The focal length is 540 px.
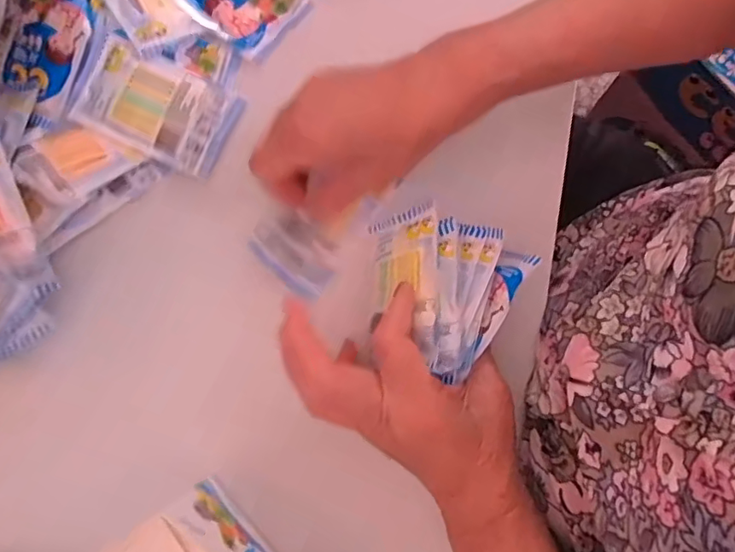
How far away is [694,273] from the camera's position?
0.235 meters

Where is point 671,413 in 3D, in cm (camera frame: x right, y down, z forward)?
(12.8, 5.8, 22.5)

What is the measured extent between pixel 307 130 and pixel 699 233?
202 mm

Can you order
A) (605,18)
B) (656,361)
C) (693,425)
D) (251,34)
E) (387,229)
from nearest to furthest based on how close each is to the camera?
(693,425), (656,361), (605,18), (387,229), (251,34)

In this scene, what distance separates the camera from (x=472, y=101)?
0.914ft

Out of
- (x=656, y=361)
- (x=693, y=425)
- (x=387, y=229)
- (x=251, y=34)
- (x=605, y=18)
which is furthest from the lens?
(x=251, y=34)

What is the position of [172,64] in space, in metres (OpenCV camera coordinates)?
(-0.134, -0.146, 0.375)

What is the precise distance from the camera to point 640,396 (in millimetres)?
242

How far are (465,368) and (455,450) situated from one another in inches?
1.70

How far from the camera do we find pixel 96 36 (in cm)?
36.3

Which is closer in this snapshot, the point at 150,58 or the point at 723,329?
the point at 723,329

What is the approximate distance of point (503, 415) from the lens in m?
0.296

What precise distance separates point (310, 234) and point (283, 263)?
2.6 cm

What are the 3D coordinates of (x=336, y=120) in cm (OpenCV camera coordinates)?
(-1.6, -8.5, 29.3)

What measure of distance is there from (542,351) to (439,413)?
0.091 m

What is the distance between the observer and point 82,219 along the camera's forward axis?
1.212 feet

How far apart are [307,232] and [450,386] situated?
0.451 ft

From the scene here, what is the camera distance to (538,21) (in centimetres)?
28.5

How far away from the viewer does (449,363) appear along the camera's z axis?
29.4 centimetres

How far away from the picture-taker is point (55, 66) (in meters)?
0.365

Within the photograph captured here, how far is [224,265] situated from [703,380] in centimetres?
30.2

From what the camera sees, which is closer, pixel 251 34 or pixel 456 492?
pixel 456 492

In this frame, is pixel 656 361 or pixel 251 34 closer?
pixel 656 361
